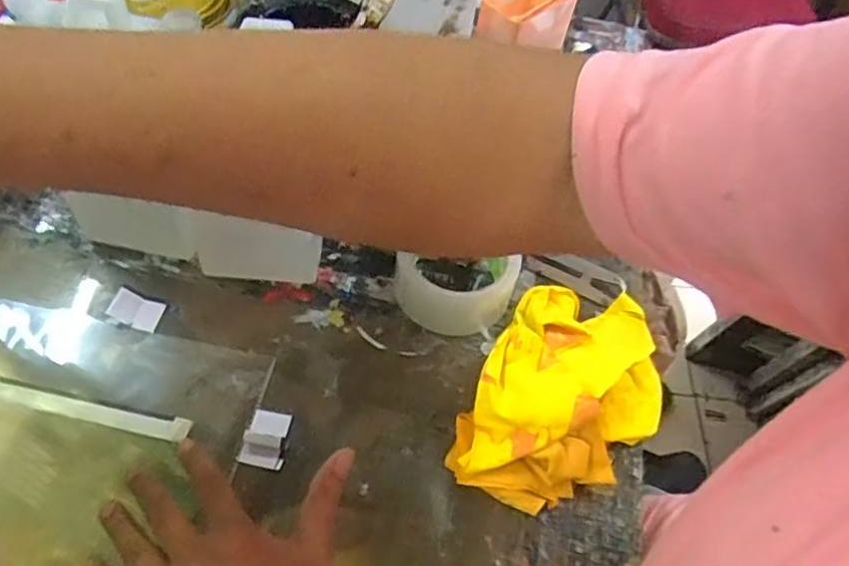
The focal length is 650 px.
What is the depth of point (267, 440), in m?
0.450
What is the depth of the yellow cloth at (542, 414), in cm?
47.4
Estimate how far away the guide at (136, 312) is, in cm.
50.9
